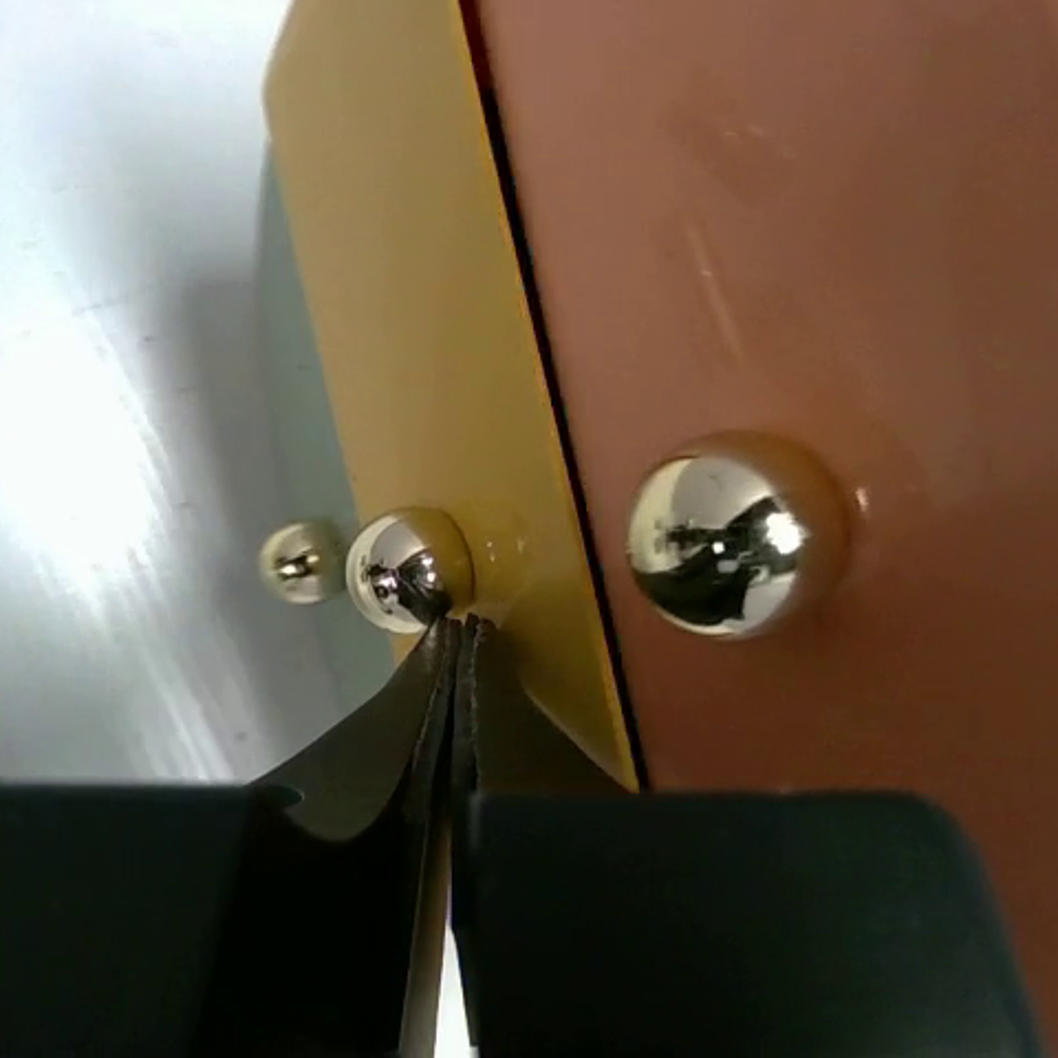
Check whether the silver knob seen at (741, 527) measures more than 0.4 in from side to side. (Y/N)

Y.

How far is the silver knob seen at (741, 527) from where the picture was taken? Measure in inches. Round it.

Roughly 3 in from the viewpoint.

